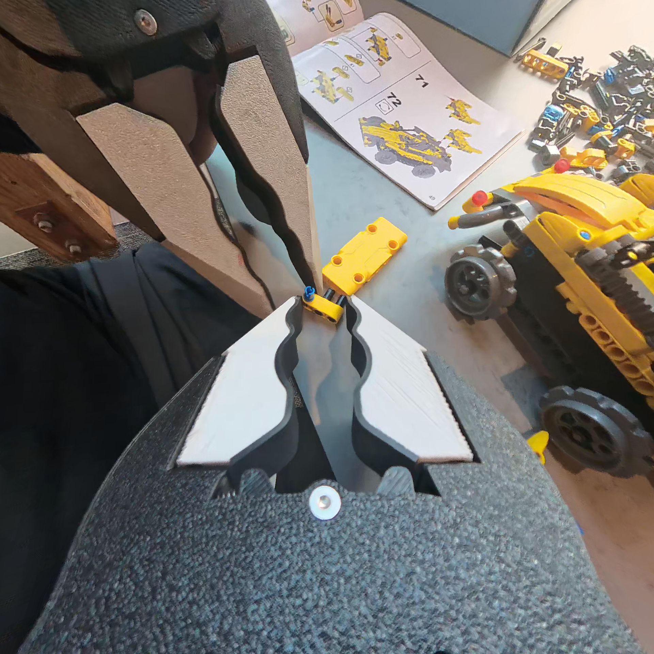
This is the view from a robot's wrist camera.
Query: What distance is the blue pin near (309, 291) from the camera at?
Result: Approx. 146 mm.
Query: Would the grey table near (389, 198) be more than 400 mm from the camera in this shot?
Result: No.
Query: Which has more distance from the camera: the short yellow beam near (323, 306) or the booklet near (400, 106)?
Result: The booklet.
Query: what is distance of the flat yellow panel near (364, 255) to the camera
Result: Approx. 162 mm.
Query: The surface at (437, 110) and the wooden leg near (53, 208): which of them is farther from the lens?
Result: The wooden leg near (53, 208).
